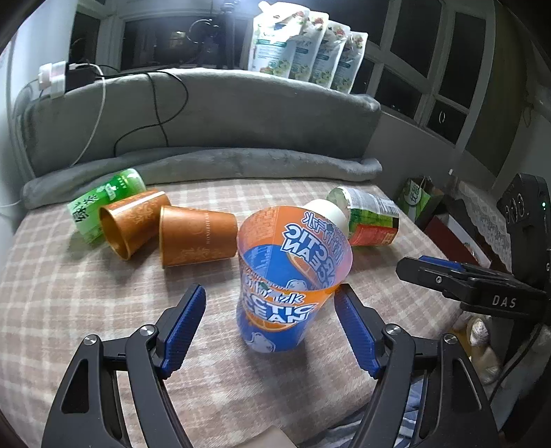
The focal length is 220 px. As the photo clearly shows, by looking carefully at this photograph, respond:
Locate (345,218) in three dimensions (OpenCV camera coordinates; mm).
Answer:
(85, -7, 252)

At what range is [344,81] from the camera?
0.481m

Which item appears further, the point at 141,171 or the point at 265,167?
the point at 265,167

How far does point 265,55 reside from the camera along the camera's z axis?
0.383 metres

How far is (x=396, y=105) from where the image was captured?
132.4 cm

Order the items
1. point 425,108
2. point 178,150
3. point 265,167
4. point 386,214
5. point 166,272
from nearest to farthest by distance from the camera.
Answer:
point 166,272
point 386,214
point 178,150
point 265,167
point 425,108

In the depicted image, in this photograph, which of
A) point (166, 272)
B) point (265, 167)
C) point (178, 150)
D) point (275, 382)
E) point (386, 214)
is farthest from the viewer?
point (265, 167)

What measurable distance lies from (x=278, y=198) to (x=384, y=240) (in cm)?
18.7

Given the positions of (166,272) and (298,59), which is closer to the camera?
(166,272)

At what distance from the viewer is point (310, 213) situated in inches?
5.53

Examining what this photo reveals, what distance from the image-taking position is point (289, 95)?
359 mm

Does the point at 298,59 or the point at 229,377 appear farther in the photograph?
the point at 298,59

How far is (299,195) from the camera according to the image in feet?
1.286

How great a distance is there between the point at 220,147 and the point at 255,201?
13.1 cm

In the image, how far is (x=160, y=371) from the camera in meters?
0.055

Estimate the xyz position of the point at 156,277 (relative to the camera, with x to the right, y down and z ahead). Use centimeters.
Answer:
(-13.3, 5.9, 20.8)

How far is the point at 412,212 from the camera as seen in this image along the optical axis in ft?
2.196

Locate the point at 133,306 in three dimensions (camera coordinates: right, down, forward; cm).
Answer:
(-14.6, 8.4, 17.4)

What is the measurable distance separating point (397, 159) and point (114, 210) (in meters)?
0.716

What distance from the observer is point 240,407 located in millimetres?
128

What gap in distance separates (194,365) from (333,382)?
129 millimetres

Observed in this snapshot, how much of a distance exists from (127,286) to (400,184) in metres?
0.815

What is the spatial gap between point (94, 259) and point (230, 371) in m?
0.210
